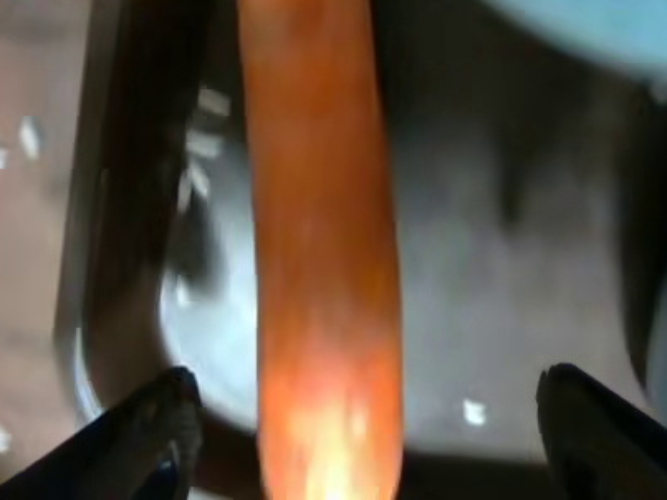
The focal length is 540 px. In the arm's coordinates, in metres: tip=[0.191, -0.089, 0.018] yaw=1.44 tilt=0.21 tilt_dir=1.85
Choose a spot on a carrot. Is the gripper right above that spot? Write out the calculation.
Carrot: pixel (326, 259)
Spot straight below the gripper: (364, 392)
Error right in the image ≈ -0.006 m
Error up in the image ≈ 0.026 m
Image right, in the arm's axes = (cos(yaw), sin(yaw)) = (cos(1.44), sin(1.44)) = (0.130, 0.991)
Image up, in the arm's axes = (-sin(yaw), cos(yaw)) = (-0.991, 0.130)
Move = error right · image right + error up · image up = -0.006 · (0.130, 0.991) + 0.026 · (-0.991, 0.130) = (-0.027, -0.003) m
Target = tip + move = (0.191, -0.089) + (-0.027, -0.003) = (0.164, -0.092) m
Distance to move = √((-0.027)² + (-0.003)²) = 0.027 m
Lined up (within 0.02 m)? 0.027 ≥ 0.02, so no
